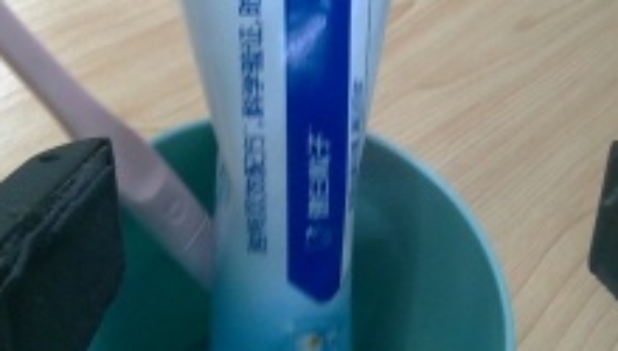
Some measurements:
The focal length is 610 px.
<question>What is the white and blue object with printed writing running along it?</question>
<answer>It is a tube of toothpaste.</answer>
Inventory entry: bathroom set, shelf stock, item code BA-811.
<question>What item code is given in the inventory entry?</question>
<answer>The item code is BA-811.</answer>
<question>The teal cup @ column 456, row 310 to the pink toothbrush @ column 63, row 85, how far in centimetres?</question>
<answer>9.4 centimetres</answer>
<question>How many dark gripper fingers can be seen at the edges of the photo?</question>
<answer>Two fingers</answer>
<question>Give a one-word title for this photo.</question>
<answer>Toiletries</answer>
